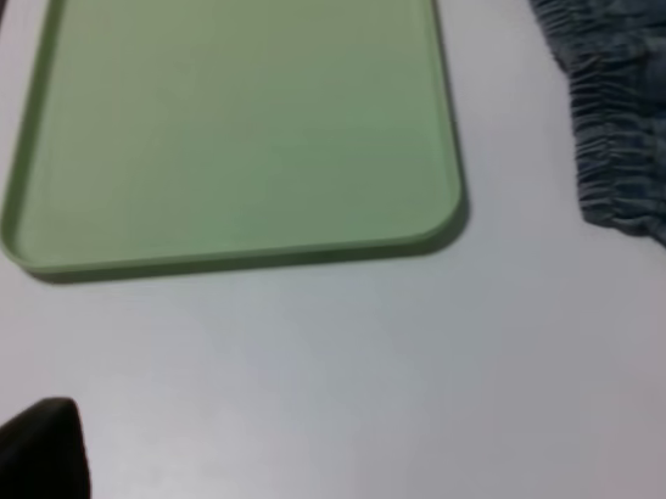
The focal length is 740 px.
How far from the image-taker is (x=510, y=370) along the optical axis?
0.329 metres

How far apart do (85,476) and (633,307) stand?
0.279 meters

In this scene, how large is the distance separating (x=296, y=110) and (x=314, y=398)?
17.1 centimetres

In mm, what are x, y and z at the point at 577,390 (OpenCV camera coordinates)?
(107, 61, 321)

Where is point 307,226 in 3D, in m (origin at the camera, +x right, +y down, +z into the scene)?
(-0.013, -0.012, 0.386)

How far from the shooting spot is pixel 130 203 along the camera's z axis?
41.0 centimetres

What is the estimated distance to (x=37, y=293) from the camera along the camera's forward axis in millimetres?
390

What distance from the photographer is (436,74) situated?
42.1cm

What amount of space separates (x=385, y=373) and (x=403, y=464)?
0.043m

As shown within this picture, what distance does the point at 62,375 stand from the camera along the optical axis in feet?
1.197

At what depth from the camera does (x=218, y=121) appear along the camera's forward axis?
1.418 ft

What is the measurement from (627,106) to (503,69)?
0.249ft

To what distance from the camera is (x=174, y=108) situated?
0.442m

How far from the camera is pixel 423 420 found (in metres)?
0.324

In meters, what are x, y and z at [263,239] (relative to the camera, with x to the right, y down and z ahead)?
(-0.036, -0.005, 0.387)

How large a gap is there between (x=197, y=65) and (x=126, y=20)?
7.0 cm

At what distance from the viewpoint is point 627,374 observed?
32.2 cm

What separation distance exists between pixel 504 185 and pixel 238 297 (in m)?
0.149
